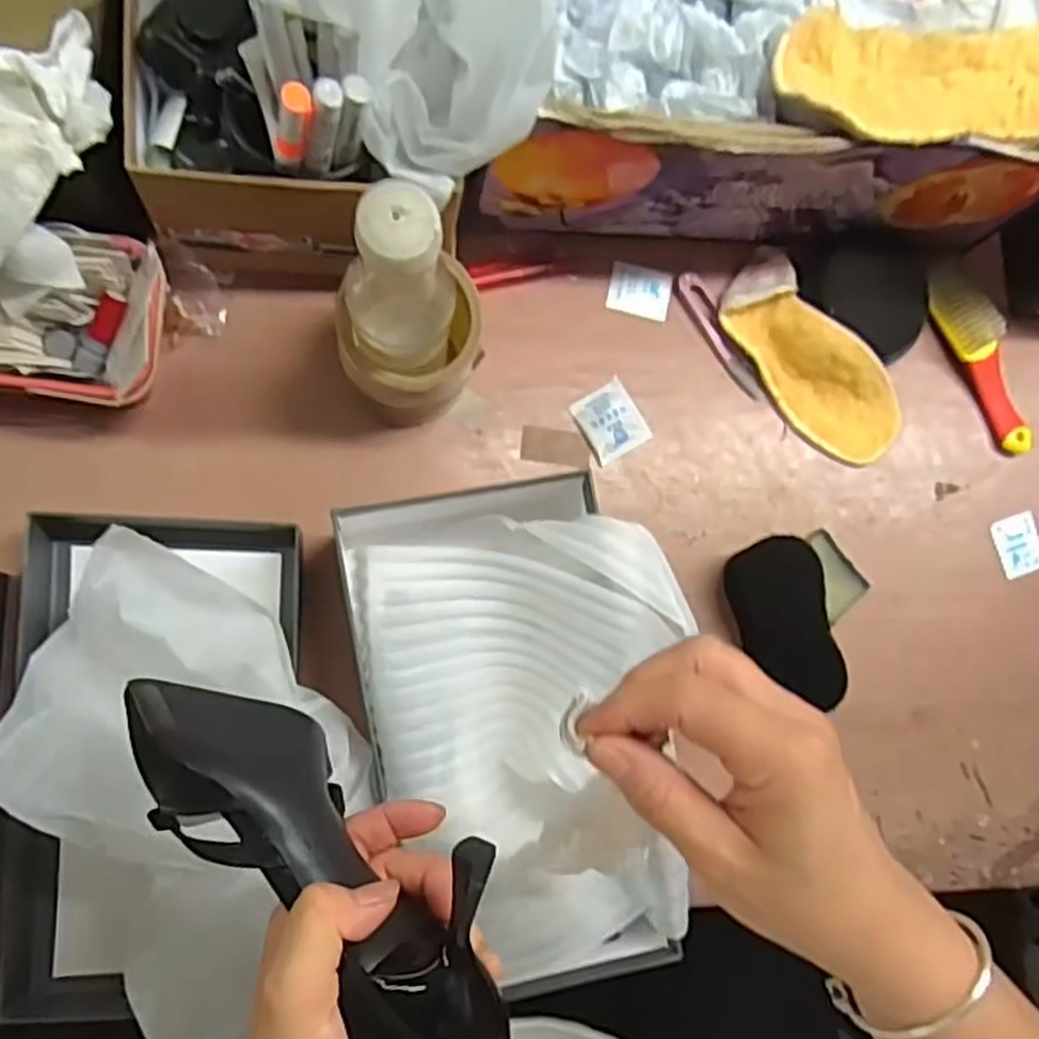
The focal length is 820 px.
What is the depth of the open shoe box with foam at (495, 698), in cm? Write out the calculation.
Edges: (515, 481), (512, 998)
Real size ≈ 32.2 cm
Size in pixels = sqrt((515 - 512)^2 + (998 - 481)^2) = 517 px
Distance = focal length * real size / size in pixels = 820 * 32.2 / 517 = 51.1 cm
